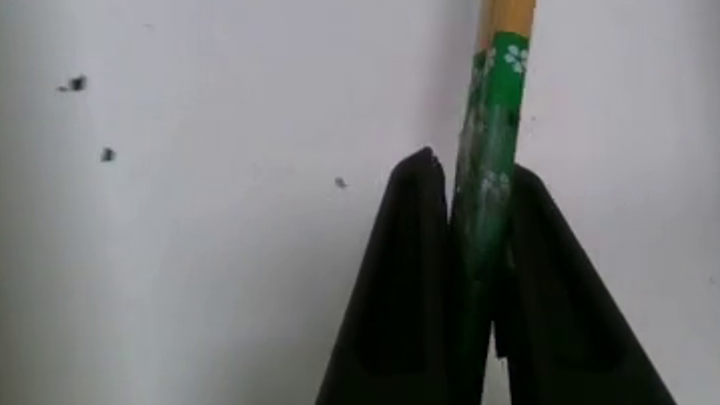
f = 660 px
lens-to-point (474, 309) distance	98 millimeters
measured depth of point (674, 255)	209 millimeters
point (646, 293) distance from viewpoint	207 millimeters
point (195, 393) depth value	187 millimeters
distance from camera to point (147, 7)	189 millimeters
